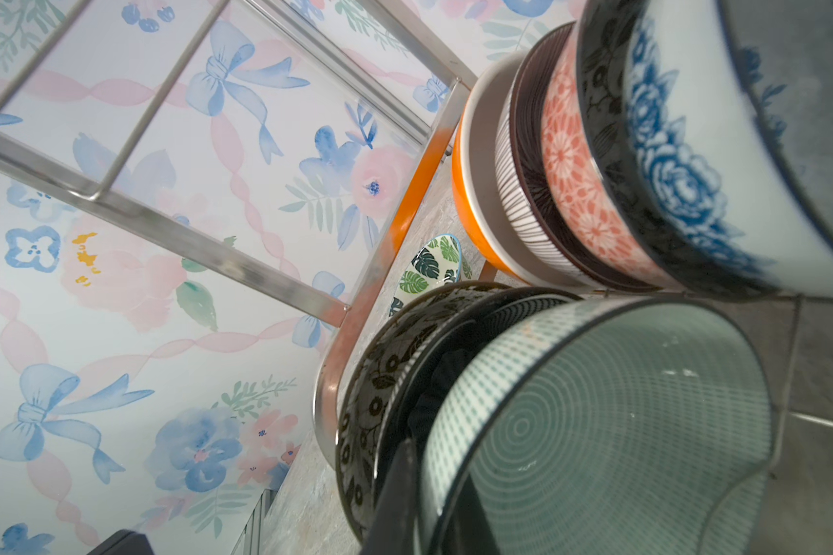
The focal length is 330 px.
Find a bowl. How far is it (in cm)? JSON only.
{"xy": [717, 189], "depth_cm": 7.8}
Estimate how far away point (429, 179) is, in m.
0.203
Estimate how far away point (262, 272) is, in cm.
15.8
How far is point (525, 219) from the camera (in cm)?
13.4
